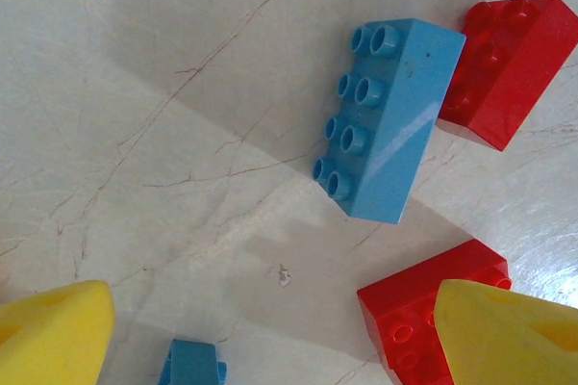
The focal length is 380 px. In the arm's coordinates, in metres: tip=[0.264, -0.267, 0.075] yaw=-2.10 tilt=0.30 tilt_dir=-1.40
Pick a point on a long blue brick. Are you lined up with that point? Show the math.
Long blue brick: at (388, 116)
Where the gripper would land: (238, 210)
Error right in the picture ≈ 0.041 m
Error up in the picture ≈ 0.040 m
Picture right, in the arm's axes = (cos(yaw), sin(yaw)) = (cos(-2.10), sin(-2.10)) = (-0.505, -0.863)
Picture up, in the arm's axes = (-sin(yaw), cos(yaw)) = (0.863, -0.505)
Move = error right × picture right + error up × picture up = 0.041 × (-0.505, -0.863) + 0.040 × (0.863, -0.505) = (0.014, -0.056) m
Goal = tip + move = (0.264, -0.267) + (0.014, -0.056) = (0.278, -0.323) m
Length of the move = √(0.014² + (-0.056)²) = 0.058 m
Lined up (within 0.02 m)? 0.058 ≥ 0.02, so no
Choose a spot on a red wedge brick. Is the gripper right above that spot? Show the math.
Red wedge brick: at (508, 61)
Where the gripper would land: (238, 210)
Error right in the picture ≈ 0.082 m
Error up in the picture ≈ 0.056 m
Picture right, in the arm's axes = (cos(yaw), sin(yaw)) = (cos(-2.10), sin(-2.10)) = (-0.505, -0.863)
Picture up, in the arm's axes = (-sin(yaw), cos(yaw)) = (0.863, -0.505)
Move = error right × picture right + error up × picture up = 0.082 × (-0.505, -0.863) + 0.056 × (0.863, -0.505) = (0.007, -0.099) m
Goal = tip + move = (0.264, -0.267) + (0.007, -0.099) = (0.271, -0.366) m
Length of the move = √(0.007² + (-0.099)²) = 0.099 m
Lined up (within 0.02 m)? 0.099 ≥ 0.02, so no
